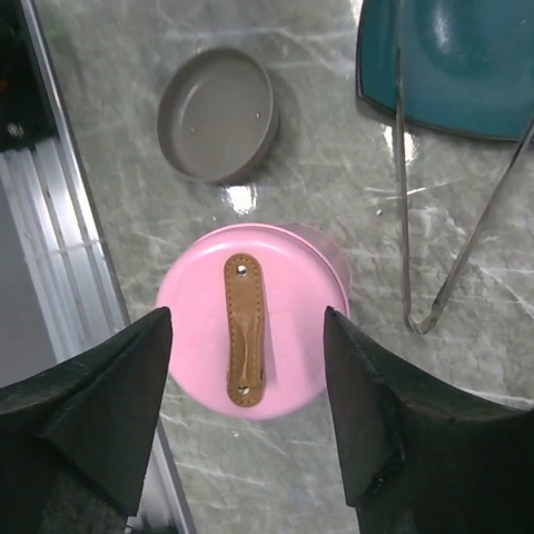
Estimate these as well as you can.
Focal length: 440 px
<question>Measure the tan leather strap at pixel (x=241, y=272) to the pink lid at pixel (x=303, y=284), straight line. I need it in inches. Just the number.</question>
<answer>1.3</answer>
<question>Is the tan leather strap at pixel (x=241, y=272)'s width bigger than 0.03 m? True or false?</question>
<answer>false</answer>
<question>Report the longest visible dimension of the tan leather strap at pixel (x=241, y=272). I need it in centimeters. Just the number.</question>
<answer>8.1</answer>
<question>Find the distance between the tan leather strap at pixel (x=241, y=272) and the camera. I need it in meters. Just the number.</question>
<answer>0.227</answer>
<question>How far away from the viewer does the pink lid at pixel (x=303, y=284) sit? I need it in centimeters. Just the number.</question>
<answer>22.4</answer>
